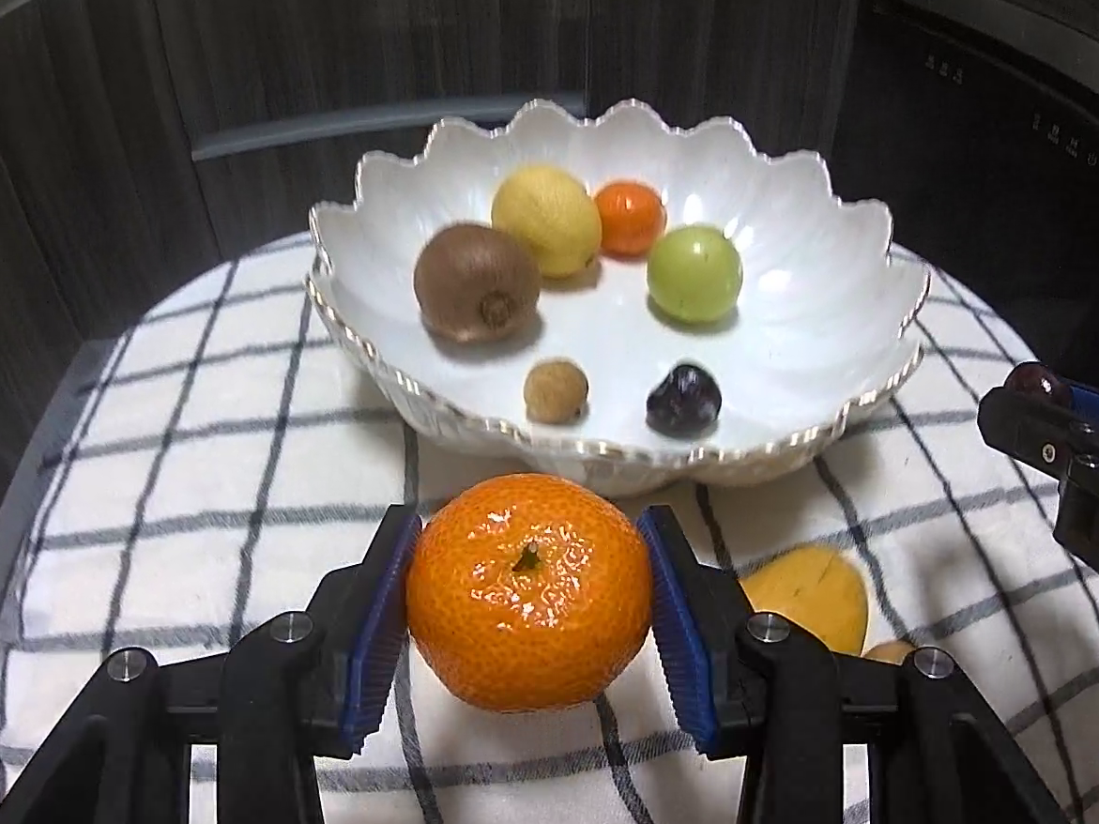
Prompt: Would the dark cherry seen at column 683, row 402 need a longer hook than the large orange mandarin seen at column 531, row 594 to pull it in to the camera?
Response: Yes.

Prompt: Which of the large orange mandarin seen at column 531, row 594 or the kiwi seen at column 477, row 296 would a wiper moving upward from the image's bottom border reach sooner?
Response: The large orange mandarin.

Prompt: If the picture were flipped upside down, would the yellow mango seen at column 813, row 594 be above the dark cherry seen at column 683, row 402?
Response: Yes.

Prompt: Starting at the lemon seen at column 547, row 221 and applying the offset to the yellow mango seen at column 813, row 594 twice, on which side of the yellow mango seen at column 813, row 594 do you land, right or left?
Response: Right.

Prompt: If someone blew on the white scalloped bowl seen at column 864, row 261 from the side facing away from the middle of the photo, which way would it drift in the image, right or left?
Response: Left.

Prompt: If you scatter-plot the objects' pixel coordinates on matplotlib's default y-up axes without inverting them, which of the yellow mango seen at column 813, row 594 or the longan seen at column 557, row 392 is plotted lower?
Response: The longan.

